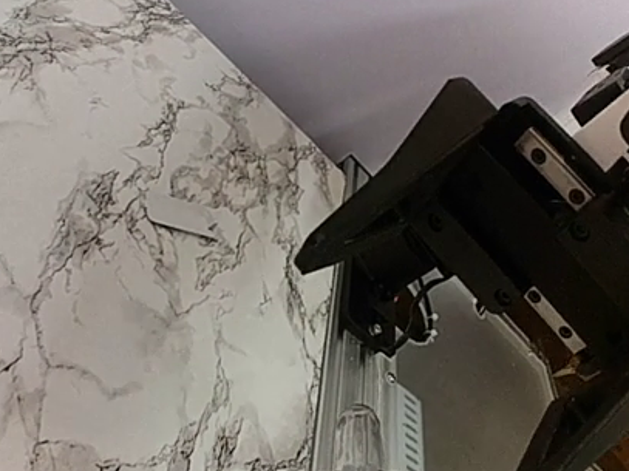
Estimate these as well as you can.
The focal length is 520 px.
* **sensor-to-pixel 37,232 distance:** 27.0 cm
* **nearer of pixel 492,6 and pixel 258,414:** Pixel 258,414
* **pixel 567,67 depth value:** 58.9 cm
